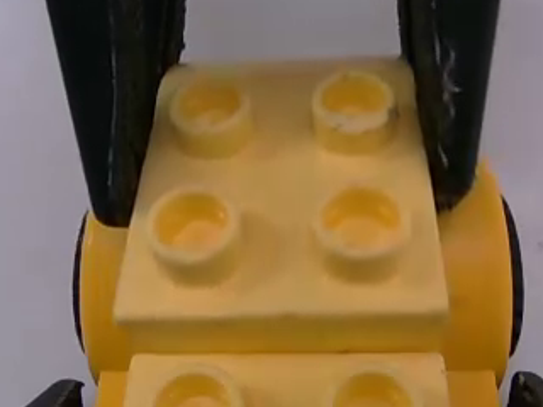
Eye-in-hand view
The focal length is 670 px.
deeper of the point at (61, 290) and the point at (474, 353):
point at (61, 290)
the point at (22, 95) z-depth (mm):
152
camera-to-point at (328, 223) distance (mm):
70
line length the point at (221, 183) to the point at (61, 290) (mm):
58
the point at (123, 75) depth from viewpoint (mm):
71
